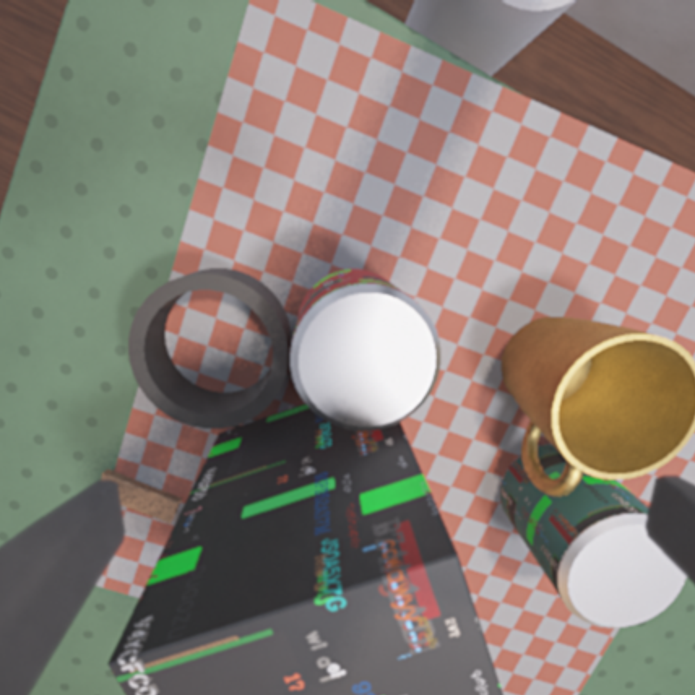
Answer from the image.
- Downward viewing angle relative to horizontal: 78 deg
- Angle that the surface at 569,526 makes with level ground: 90 deg
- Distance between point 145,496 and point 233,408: 11.0cm
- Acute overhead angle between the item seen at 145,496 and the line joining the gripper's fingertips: 26 deg
